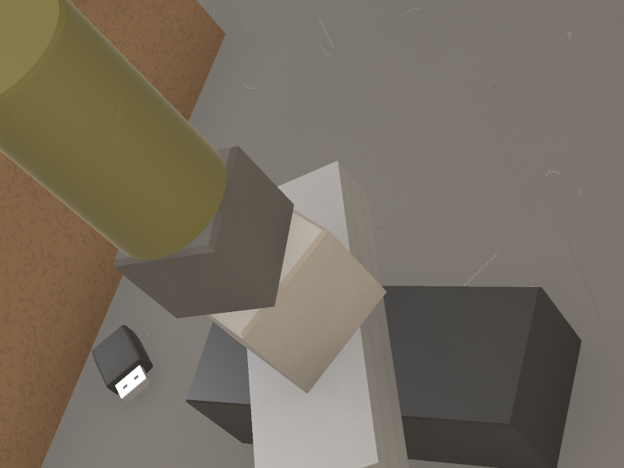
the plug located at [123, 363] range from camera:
535 mm.
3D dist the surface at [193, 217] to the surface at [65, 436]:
230 mm.
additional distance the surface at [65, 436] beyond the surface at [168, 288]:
171 mm.
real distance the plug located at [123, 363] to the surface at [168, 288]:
171 mm.
